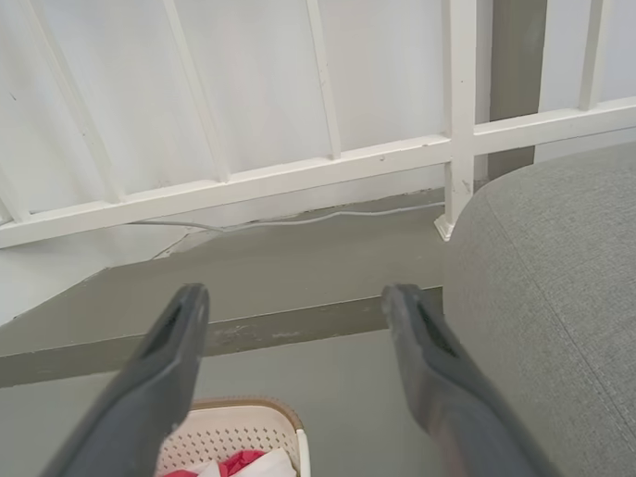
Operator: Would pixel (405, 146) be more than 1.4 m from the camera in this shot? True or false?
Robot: false
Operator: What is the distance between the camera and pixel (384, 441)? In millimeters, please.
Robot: 587 mm
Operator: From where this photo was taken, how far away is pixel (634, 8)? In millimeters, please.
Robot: 739 mm
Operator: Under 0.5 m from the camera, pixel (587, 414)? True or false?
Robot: true
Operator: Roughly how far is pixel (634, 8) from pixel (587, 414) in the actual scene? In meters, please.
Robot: 0.748 m
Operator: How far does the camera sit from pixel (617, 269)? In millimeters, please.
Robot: 315 mm
